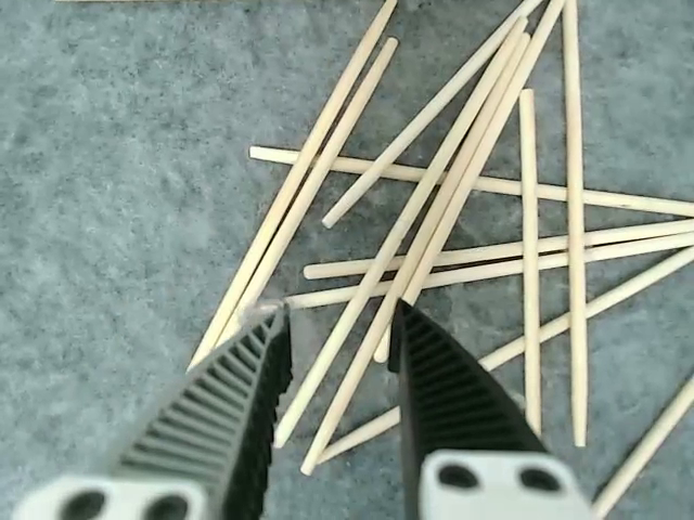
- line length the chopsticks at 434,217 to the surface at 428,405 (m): 0.107
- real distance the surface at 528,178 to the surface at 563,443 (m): 0.105
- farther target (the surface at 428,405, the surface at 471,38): surface at 471,38
